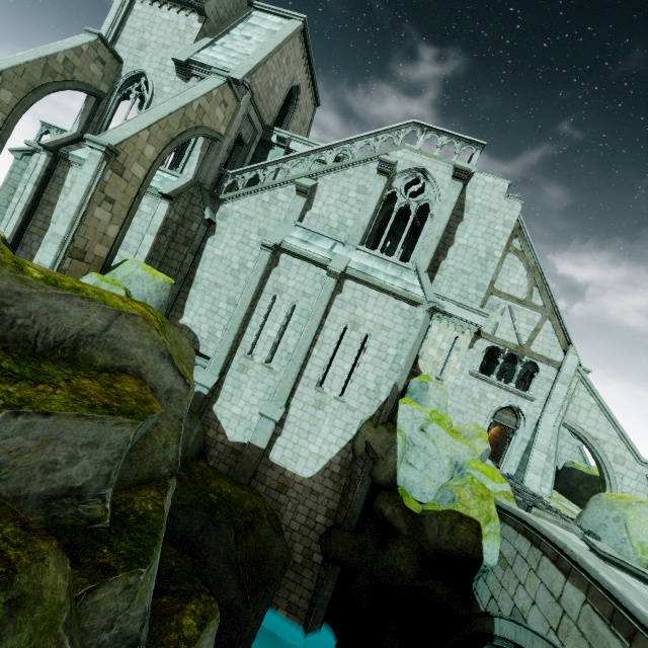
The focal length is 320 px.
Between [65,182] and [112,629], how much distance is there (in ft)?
61.1

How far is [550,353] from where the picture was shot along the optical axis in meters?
16.7

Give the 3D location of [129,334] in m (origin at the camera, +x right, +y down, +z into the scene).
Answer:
(-3.74, 0.20, 6.21)

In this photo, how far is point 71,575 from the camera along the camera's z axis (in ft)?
12.6

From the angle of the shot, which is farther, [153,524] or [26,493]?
[153,524]

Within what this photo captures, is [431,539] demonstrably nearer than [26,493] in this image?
No

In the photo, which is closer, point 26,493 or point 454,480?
point 26,493

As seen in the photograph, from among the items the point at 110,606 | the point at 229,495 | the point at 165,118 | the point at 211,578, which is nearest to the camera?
the point at 110,606

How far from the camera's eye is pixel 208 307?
51.6ft

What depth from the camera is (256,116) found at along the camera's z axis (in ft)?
57.7

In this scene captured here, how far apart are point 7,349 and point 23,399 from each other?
1388 mm

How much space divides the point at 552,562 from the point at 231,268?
15184 millimetres

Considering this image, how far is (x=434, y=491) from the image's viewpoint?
11.2 m

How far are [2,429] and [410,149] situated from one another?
16547 mm

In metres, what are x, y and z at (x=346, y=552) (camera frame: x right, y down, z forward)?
(0.80, 8.01, 11.37)

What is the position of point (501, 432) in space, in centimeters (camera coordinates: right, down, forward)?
(1102, 675, 2009)

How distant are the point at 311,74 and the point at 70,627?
26857mm

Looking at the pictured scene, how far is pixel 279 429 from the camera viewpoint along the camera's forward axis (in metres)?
13.7

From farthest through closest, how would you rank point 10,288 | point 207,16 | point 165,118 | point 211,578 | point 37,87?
point 207,16, point 37,87, point 165,118, point 211,578, point 10,288

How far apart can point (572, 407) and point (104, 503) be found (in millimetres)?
19548

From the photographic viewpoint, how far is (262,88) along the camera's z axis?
57.3ft

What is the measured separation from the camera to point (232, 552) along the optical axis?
31.1 feet

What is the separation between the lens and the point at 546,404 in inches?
643
